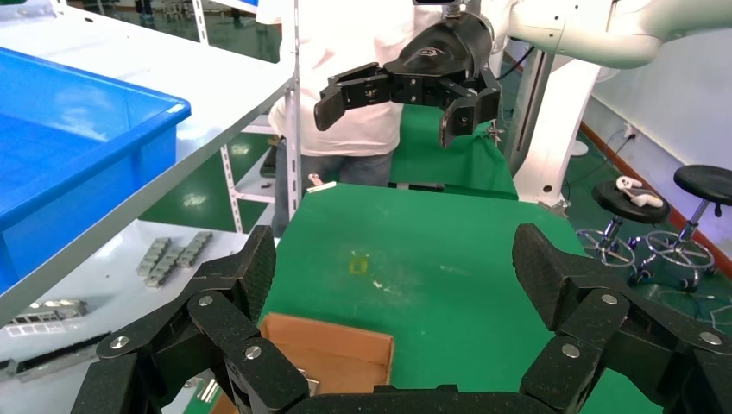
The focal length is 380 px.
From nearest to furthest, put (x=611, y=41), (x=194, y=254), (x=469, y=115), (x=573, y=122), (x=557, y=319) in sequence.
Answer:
(x=557, y=319) → (x=469, y=115) → (x=611, y=41) → (x=194, y=254) → (x=573, y=122)

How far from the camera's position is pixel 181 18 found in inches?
187.71

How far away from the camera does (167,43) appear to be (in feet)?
2.243

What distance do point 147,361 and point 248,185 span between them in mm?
1808

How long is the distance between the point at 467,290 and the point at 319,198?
40.1cm

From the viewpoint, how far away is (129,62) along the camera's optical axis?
2.002 feet

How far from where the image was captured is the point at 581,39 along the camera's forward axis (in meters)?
0.518

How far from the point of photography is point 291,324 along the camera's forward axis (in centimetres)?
52.9

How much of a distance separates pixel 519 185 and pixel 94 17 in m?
1.871

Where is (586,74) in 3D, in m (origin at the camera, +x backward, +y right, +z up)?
(-1.636, 0.964, 0.603)

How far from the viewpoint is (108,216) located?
0.311 m

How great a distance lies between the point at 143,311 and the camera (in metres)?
0.735

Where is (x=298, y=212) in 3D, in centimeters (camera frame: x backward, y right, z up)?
(-83.1, -15.2, -0.2)

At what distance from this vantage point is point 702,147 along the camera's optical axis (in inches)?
87.53

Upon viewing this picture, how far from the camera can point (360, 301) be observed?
62.2cm

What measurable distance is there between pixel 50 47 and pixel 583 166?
332.9cm

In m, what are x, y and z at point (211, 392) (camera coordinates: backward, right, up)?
(-0.477, -0.200, -0.232)

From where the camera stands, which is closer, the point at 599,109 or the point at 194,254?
the point at 194,254

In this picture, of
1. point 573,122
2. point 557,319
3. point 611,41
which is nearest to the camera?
point 557,319

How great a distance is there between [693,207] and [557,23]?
7.956 ft

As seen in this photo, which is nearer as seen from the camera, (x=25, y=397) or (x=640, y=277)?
(x=25, y=397)

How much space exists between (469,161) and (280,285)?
966 mm

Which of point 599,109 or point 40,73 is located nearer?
point 40,73
